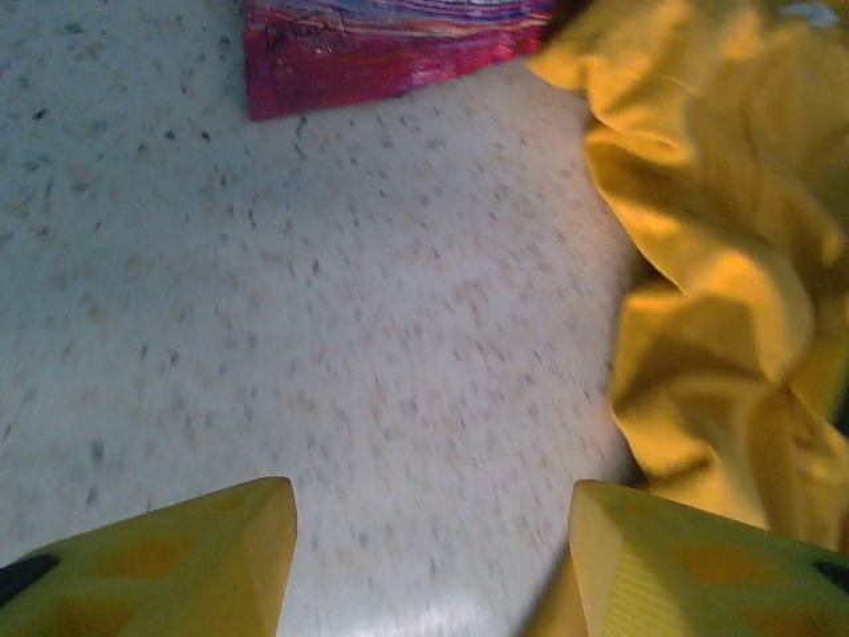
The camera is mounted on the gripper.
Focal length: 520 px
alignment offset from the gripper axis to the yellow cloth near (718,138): right 10.8 cm / up 4.5 cm
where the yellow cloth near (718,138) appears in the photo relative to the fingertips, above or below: above
